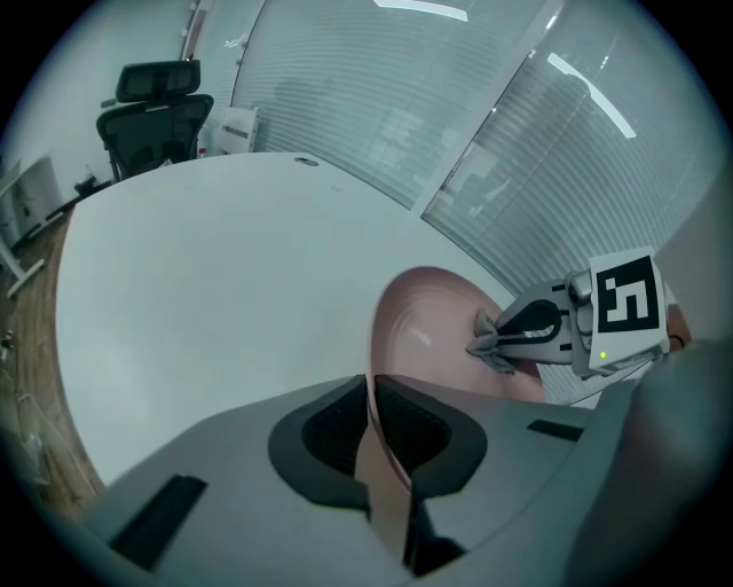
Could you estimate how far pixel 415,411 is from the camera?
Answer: 74 mm
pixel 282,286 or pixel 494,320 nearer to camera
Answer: pixel 282,286
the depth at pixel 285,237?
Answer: 181 mm
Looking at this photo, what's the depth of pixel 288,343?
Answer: 118 mm
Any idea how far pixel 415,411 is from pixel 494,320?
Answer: 194 mm
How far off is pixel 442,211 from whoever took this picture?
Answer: 395 mm
